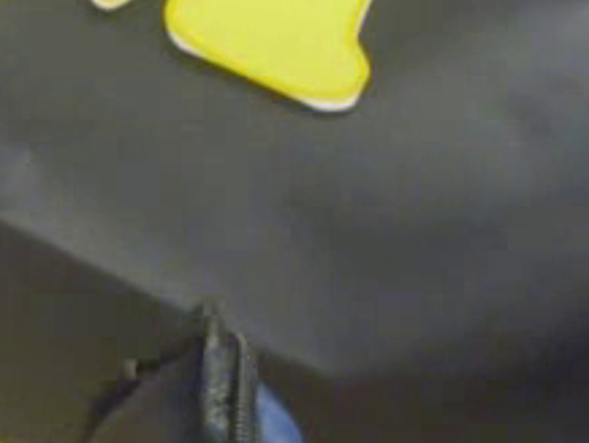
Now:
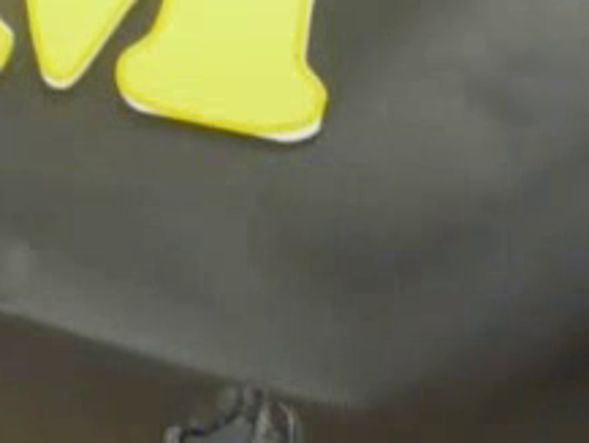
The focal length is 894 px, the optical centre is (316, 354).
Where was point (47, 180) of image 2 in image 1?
[70, 96]
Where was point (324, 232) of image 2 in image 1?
[336, 204]
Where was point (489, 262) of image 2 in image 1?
[482, 262]
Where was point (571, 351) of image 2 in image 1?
[535, 357]
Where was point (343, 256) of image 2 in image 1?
[346, 230]
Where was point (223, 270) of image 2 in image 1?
[225, 222]
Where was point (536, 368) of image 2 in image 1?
[499, 367]
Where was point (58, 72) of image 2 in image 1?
out of view
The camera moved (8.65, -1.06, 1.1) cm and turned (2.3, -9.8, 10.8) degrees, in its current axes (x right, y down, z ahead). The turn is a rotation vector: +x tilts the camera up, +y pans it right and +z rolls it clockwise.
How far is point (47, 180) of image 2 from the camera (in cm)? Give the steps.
Match in image 1: (70, 96)
Lens distortion: too large to triangulate
Estimated depth ≈ 60.7 cm
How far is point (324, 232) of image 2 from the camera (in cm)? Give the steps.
Match in image 1: (336, 204)
Lens distortion: too large to triangulate
Estimated depth ≈ 57.3 cm
